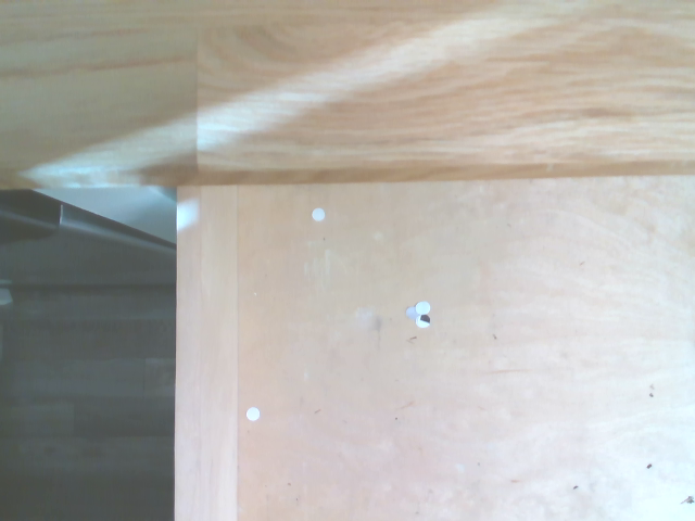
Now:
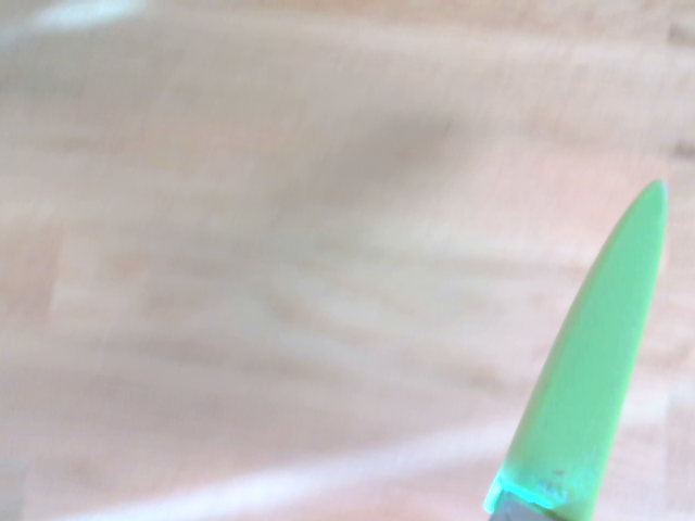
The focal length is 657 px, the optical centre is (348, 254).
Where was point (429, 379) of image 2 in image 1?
out of view
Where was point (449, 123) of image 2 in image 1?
out of view
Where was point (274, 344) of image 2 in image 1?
out of view
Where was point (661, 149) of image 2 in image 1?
out of view
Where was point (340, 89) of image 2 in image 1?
out of view
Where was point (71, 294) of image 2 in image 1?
out of view
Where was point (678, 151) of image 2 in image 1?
out of view
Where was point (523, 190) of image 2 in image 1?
out of view
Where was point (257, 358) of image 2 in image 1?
out of view
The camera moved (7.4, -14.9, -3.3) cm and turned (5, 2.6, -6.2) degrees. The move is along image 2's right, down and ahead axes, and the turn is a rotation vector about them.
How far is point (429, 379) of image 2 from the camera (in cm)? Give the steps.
Match in image 1: out of view, so can't triangulate
Depth ≈ 26.0 cm
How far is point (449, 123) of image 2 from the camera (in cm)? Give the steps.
Match in image 1: out of view, so can't triangulate
Depth ≈ 27.5 cm
